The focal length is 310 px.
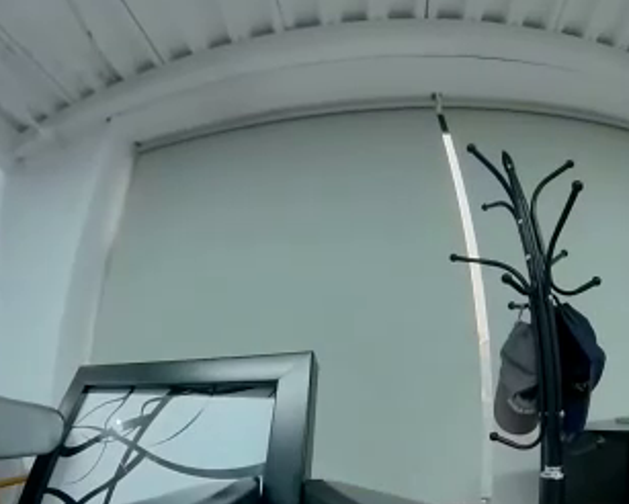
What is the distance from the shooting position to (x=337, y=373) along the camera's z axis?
1019 mm

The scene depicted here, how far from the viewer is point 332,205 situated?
1317 millimetres

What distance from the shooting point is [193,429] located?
0.113m

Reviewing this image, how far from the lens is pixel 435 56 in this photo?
1369mm

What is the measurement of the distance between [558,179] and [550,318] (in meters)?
1.015

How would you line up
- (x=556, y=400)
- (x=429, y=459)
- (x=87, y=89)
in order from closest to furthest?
1. (x=556, y=400)
2. (x=429, y=459)
3. (x=87, y=89)

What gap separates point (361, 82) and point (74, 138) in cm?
170.5

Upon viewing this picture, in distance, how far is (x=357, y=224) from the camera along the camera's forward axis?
1.264 metres

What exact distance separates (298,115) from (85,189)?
1.149m

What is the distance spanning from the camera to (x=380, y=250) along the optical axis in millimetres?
1200

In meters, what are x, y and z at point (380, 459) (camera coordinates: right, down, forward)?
(0.234, 0.679, 0.872)

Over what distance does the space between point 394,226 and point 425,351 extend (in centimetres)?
49.9

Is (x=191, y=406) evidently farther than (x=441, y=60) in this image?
No

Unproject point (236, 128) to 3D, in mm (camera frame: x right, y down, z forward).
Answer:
(-399, -667, 1621)

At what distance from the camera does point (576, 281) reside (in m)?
1.026

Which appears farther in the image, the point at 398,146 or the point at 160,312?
the point at 398,146

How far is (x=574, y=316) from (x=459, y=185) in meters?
0.833

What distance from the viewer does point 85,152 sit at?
153.7 cm

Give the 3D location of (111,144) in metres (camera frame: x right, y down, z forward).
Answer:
(-1.084, -0.638, 1.518)

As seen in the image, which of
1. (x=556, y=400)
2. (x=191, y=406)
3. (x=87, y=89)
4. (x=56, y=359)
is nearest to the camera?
(x=191, y=406)

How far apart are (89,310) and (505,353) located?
63.41 inches

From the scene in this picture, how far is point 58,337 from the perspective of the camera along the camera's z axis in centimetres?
104.2
